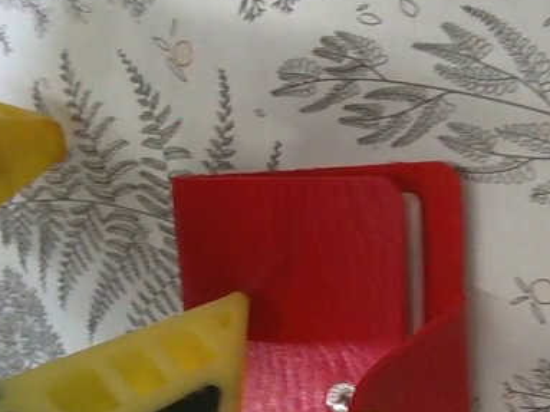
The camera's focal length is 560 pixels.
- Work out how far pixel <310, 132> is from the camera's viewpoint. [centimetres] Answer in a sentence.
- The distance from the camera to pixel <310, 132> comes out to 14.7 centimetres.
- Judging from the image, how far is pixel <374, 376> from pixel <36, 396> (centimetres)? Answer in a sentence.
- Pixel <374, 376> and pixel <36, 396> are 5.7 centimetres apart.
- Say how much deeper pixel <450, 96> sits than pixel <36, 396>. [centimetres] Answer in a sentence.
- Taking pixel <36, 396> as the reference, pixel <450, 96> is farther away by 2.5 centimetres.
